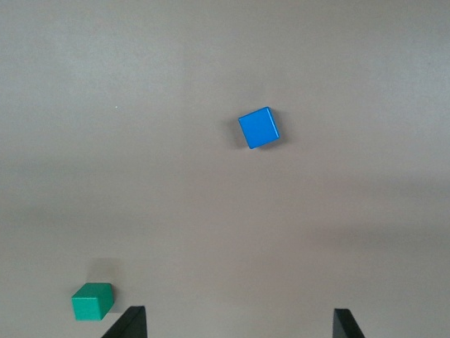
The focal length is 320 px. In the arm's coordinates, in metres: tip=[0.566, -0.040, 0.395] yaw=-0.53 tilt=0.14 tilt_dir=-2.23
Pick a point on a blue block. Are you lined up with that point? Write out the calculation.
Blue block: at (259, 127)
Spot straight below the gripper: (259, 177)
Gap right in the picture ≈ 0.002 m
Gap up in the picture ≈ 0.084 m
Picture right, in the arm's axes = (cos(yaw), sin(yaw)) = (cos(-0.53), sin(-0.53)) = (0.863, -0.506)
Picture up, in the arm's axes = (-sin(yaw), cos(yaw)) = (0.506, 0.863)
Move = gap right * picture right + gap up * picture up = 0.002 * (0.863, -0.506) + 0.084 * (0.506, 0.863) = (0.044, 0.071) m
Goal = tip + move = (0.566, -0.040) + (0.044, 0.071) = (0.610, 0.031) m
Distance to move = sqrt(0.044^2 + 0.071^2) = 0.084 m
Lined up (within 0.02 m)? 0.084 >= 0.02, so no
